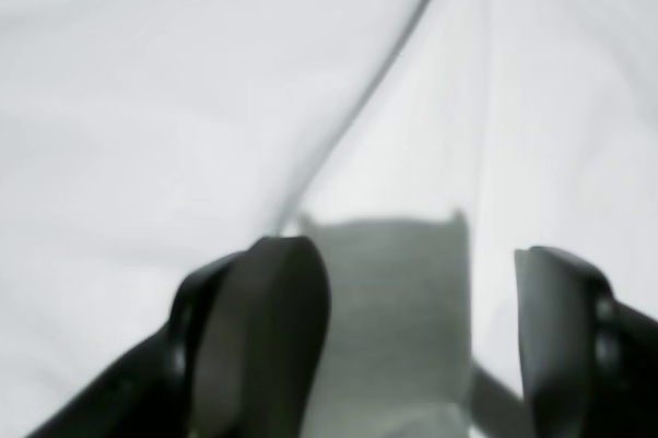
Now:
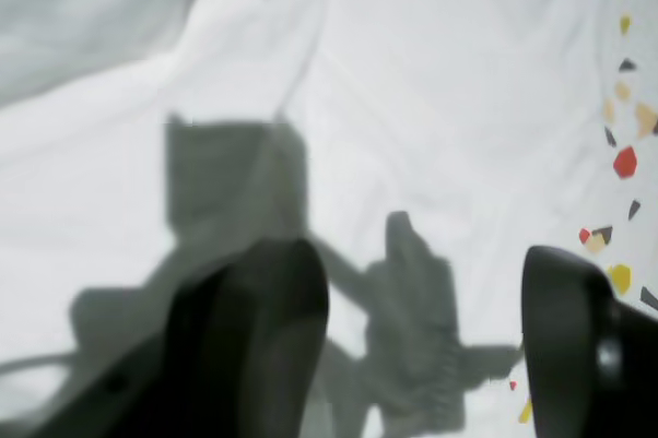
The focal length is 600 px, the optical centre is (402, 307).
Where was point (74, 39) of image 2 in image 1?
out of view
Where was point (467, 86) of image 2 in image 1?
out of view
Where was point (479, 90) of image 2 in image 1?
out of view
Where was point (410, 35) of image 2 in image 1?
out of view
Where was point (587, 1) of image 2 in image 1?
out of view
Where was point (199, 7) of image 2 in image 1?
out of view
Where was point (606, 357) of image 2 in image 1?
on the gripper
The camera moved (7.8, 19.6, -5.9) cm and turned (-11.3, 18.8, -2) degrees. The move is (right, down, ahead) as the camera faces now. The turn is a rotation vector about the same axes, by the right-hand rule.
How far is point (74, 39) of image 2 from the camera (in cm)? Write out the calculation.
Same point in image 1: out of view, so can't triangulate
Depth by eye: about 17.6 cm
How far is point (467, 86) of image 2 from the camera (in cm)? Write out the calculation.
Same point in image 1: out of view, so can't triangulate
Depth by eye: about 23.6 cm
